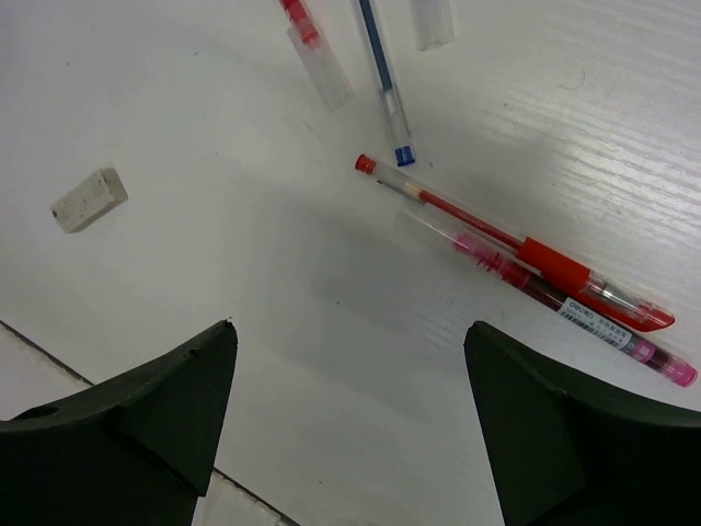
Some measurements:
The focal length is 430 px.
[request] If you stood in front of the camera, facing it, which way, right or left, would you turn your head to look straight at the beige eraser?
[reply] Right
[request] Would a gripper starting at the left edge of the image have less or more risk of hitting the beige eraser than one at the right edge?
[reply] More
